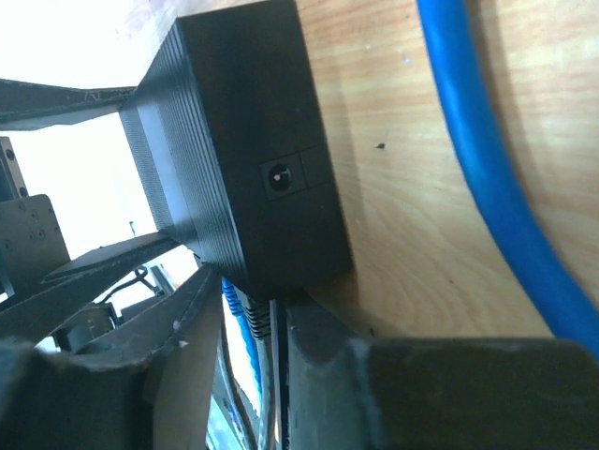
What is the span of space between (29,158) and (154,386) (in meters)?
0.725

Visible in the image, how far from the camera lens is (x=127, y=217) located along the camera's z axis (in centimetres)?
74.1

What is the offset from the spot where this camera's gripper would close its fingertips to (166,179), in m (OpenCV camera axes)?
(-0.031, -0.035, 0.003)

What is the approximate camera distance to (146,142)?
0.162 m

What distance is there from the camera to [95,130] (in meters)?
0.666

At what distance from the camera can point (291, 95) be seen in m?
0.093

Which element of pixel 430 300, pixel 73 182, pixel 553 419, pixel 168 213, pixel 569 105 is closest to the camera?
pixel 553 419

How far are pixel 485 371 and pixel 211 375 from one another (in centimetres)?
10.4

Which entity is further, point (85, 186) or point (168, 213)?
point (85, 186)

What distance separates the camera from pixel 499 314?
0.236ft

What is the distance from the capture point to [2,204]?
167 millimetres

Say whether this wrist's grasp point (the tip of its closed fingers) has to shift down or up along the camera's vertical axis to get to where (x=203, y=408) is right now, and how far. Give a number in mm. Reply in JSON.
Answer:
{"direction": "down", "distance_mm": 34}

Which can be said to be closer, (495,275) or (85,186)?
(495,275)

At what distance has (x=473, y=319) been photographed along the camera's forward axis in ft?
0.254

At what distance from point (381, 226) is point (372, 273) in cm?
1.5

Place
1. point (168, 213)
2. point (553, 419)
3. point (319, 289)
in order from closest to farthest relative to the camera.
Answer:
point (553, 419) → point (319, 289) → point (168, 213)

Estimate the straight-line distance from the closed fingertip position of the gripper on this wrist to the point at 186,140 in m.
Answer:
0.059

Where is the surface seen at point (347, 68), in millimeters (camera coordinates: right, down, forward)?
(10, -32, 83)

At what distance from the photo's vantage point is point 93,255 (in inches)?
7.63

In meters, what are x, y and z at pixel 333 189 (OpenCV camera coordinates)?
(0.008, -0.009, 0.101)

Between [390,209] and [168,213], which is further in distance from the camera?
[168,213]

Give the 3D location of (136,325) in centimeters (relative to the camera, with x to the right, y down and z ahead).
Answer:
(-3.5, 2.2, 8.4)

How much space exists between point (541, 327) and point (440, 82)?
0.041 meters

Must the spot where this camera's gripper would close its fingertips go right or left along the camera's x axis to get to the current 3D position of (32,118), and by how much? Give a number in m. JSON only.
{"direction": "left", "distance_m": 0.091}

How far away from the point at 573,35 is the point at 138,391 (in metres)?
0.072

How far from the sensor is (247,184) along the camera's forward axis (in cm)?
9.3

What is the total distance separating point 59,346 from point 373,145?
477mm
